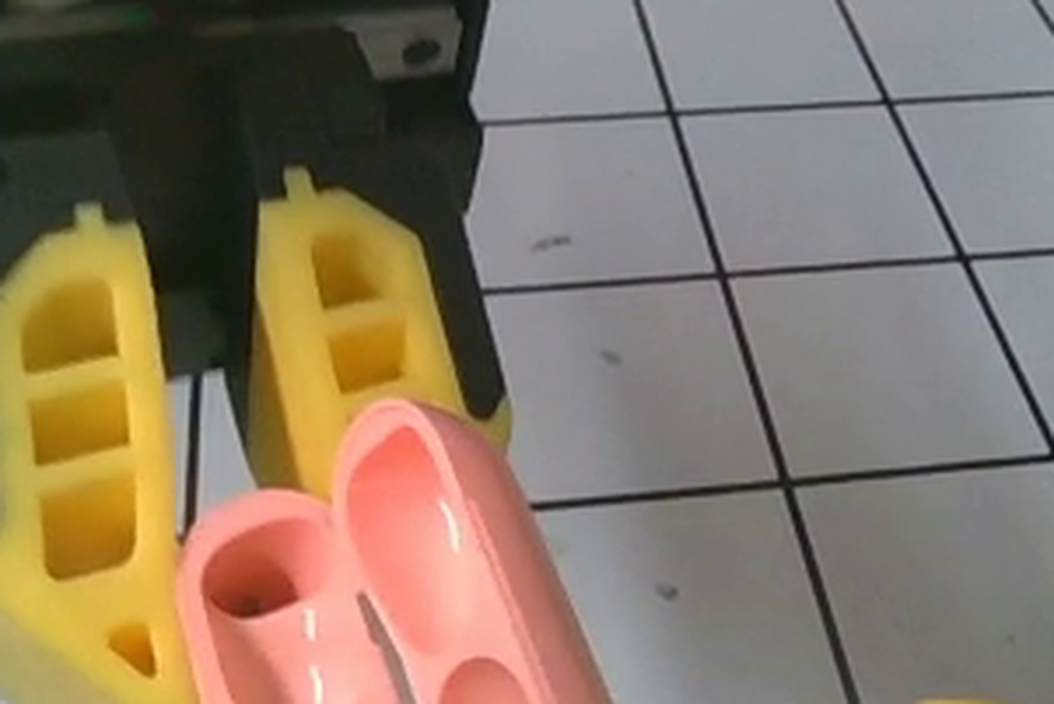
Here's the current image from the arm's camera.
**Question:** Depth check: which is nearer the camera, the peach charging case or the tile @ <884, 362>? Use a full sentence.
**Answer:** Between the peach charging case and the tile @ <884, 362>, the lens is nearest to the peach charging case.

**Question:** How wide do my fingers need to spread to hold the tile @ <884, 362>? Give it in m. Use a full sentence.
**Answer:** A grasp on the tile @ <884, 362> requires a jaw opening of about 0.095 m.

